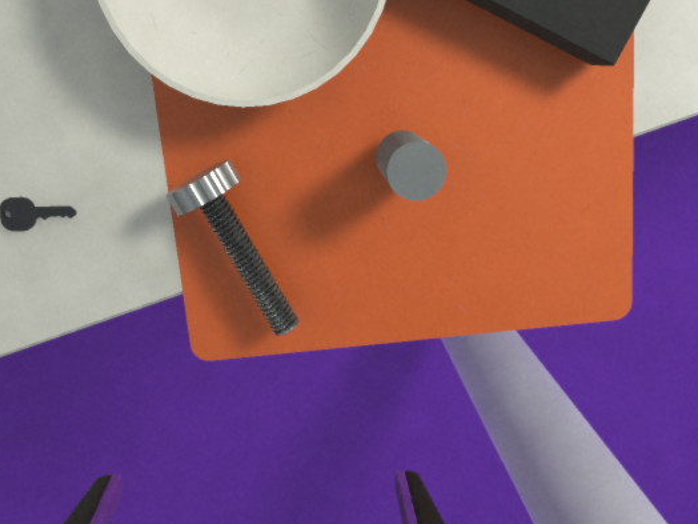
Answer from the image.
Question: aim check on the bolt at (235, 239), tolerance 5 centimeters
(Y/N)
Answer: Y

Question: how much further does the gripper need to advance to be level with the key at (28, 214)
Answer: about 25 centimeters

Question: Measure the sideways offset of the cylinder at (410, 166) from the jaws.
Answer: right: 6 centimeters

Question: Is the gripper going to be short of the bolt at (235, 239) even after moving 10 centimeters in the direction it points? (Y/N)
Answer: Y

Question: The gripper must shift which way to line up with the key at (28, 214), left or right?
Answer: left

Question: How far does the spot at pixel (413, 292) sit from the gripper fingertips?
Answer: about 27 centimeters

